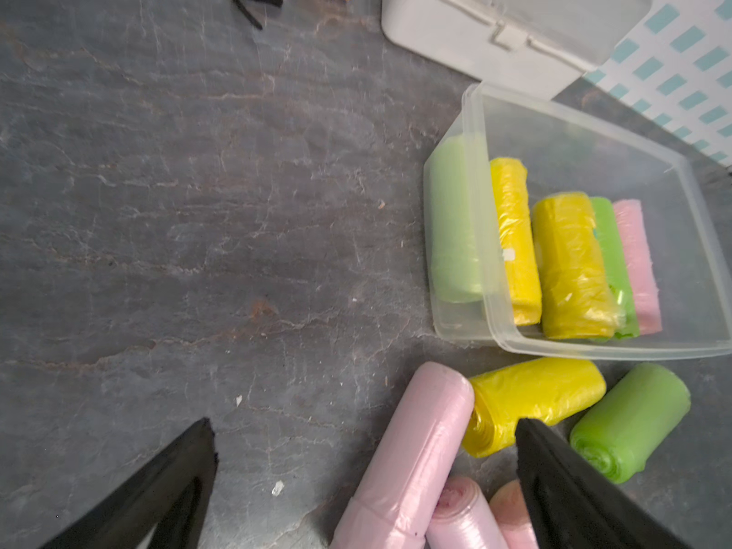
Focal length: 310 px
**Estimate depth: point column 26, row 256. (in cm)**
18.4 centimetres.

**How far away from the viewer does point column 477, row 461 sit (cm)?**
26.3 centimetres.

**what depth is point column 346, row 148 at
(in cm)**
28.9 centimetres.

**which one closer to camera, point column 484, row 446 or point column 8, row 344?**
Point column 8, row 344.

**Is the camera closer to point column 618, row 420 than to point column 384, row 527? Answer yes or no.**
No.

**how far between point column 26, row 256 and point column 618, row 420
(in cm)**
47.2 centimetres.

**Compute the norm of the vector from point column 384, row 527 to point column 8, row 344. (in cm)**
23.6 centimetres.

